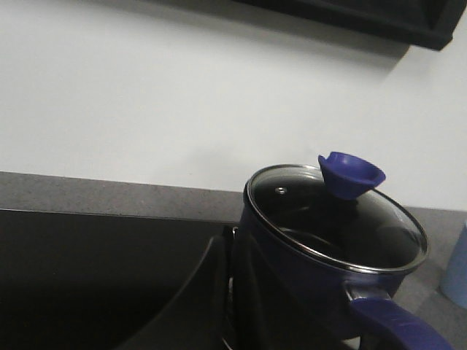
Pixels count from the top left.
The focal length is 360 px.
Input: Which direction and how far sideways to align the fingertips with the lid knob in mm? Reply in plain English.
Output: To be in line with the lid knob, the fingertips should slide 91 mm right.
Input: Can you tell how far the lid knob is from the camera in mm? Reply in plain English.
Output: Relative to the camera, the lid knob sits at a depth of 300 mm.
